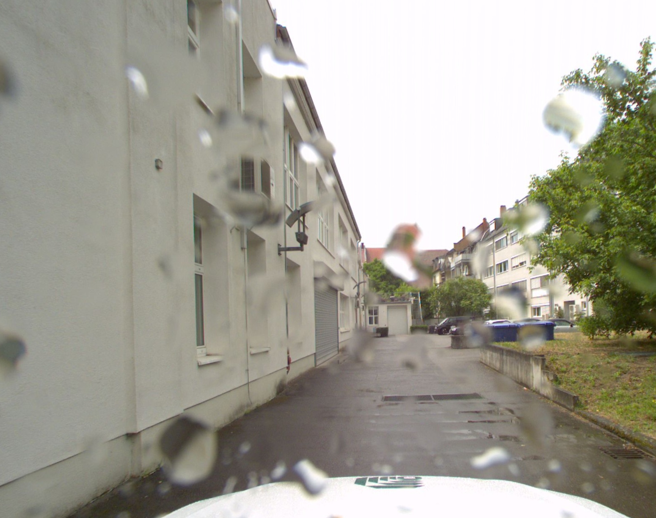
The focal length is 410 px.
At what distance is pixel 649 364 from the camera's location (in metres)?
6.74

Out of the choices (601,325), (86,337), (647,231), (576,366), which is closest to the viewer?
(86,337)

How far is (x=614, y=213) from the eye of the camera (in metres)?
8.13

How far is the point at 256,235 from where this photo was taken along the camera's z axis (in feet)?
28.2

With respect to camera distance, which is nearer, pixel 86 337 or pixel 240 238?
pixel 86 337

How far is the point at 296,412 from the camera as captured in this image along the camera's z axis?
296 inches

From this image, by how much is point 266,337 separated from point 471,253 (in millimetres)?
59192

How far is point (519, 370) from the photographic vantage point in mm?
9100

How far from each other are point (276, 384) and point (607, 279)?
7.66 meters

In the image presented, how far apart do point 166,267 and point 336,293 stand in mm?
16332

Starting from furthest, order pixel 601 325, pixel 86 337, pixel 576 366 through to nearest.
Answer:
pixel 601 325 > pixel 576 366 > pixel 86 337

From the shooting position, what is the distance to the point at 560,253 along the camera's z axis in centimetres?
898

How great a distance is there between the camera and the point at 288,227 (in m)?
10.1

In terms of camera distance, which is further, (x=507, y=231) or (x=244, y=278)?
(x=507, y=231)

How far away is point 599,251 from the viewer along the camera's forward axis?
27.5 feet

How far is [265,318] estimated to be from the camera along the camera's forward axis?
8.89 metres

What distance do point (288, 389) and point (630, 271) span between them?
821 cm

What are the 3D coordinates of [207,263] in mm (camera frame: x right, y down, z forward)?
(-1917, 107, 7046)

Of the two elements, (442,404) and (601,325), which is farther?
(601,325)

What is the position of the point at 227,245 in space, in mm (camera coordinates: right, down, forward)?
(-1602, -188, 7073)

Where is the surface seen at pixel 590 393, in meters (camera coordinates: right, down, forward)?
(4.56, 2.28, 6.37)

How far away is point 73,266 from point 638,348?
417 inches

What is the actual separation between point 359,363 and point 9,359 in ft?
43.6
